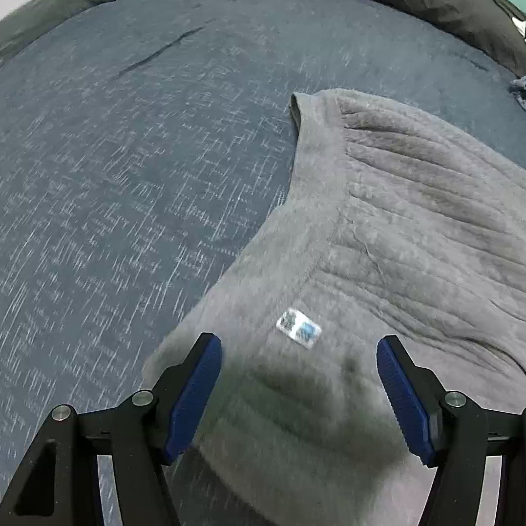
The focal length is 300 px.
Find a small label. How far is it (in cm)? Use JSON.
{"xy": [295, 325], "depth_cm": 16.3}
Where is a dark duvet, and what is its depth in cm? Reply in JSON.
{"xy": [78, 205], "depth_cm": 17.7}
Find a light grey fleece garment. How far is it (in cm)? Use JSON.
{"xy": [409, 230], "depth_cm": 20.1}
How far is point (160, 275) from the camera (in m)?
0.171
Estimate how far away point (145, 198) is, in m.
0.193
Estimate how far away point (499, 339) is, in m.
0.168
